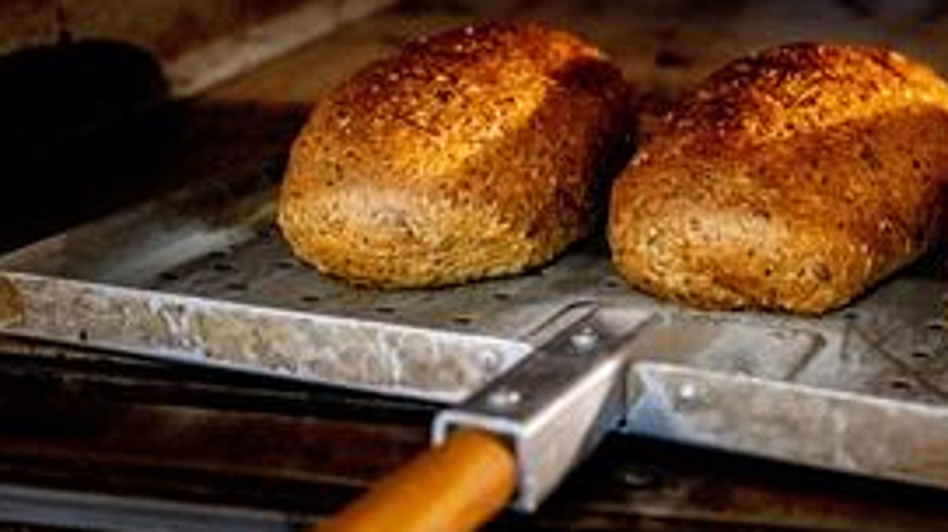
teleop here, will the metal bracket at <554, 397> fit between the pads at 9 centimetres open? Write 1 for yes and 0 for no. 1
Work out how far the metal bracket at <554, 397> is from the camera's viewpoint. 1003 millimetres
